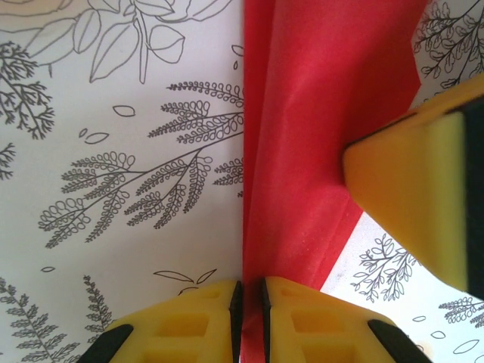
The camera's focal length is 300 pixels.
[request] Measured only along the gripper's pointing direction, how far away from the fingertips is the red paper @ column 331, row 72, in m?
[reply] Roughly 0.018 metres.
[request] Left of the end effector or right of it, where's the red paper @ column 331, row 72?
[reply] Right.
